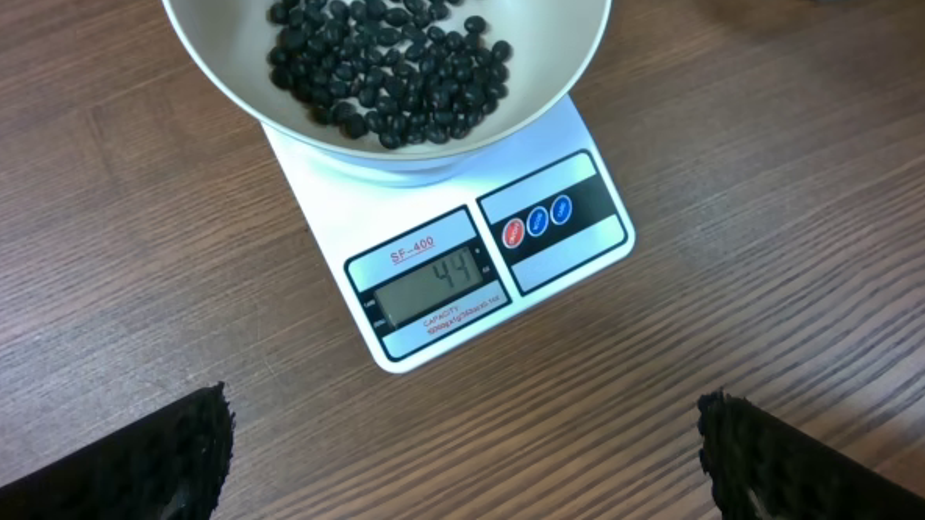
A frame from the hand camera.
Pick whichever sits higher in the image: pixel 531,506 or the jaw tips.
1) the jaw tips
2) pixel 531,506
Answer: 1
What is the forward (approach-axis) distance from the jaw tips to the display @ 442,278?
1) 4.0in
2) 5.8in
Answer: 2
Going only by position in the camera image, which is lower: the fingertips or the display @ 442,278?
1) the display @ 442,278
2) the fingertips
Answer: 2
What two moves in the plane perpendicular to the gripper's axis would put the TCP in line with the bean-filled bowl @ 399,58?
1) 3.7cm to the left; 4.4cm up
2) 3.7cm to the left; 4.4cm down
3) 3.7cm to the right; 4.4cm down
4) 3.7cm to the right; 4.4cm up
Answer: 1
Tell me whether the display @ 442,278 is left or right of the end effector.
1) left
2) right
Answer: 1
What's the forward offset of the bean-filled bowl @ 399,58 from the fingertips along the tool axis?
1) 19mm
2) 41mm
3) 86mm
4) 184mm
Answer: 4
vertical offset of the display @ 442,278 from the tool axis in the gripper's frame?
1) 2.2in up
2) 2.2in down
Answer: 2
